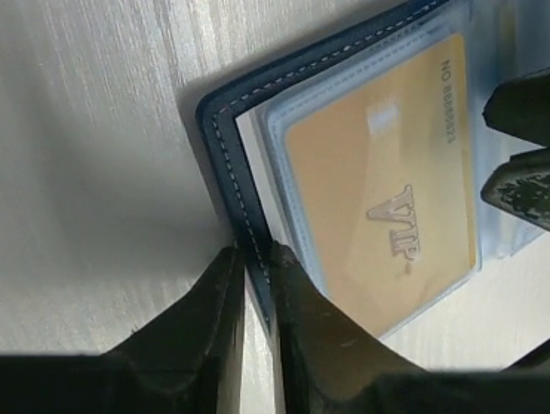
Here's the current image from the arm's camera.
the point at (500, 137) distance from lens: 17.5cm.
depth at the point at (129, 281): 13.7cm.
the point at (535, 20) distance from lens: 15.9cm.
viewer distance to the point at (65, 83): 10.8cm.
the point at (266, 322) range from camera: 16.4cm.
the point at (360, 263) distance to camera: 16.8cm.
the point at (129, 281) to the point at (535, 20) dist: 12.8cm.
